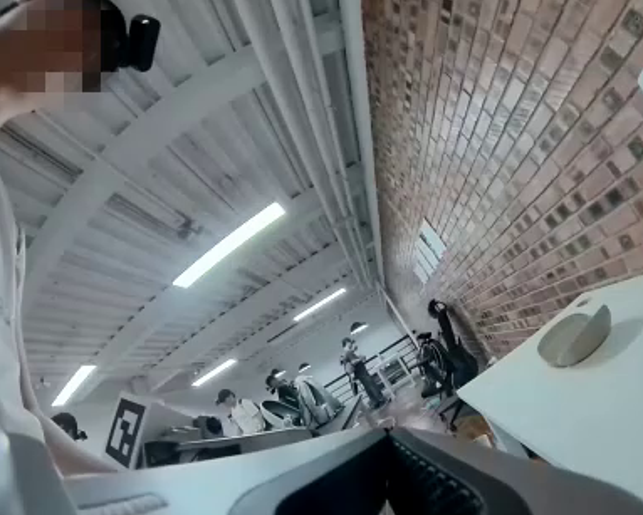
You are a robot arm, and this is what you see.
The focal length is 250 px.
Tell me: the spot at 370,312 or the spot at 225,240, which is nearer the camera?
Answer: spot at 225,240
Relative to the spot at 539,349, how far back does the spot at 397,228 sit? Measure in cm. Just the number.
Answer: 217
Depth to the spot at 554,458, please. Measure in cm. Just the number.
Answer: 16
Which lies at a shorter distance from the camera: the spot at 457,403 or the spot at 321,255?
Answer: spot at 457,403
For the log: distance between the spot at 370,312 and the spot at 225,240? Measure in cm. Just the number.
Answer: 308
